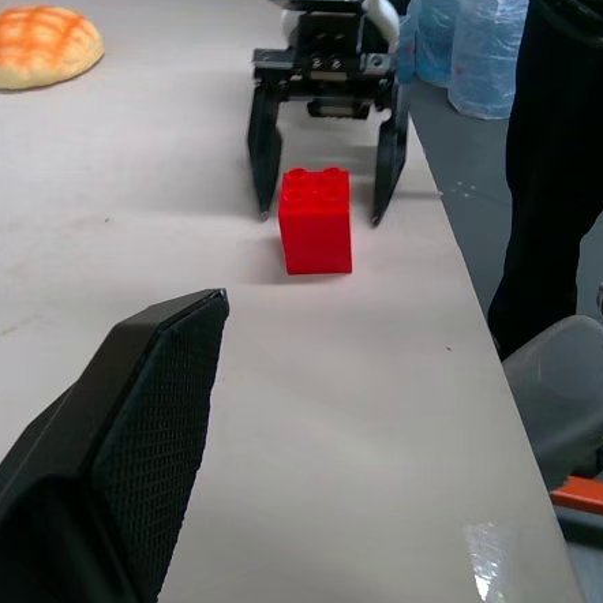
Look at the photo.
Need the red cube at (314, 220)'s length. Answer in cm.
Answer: 4.5
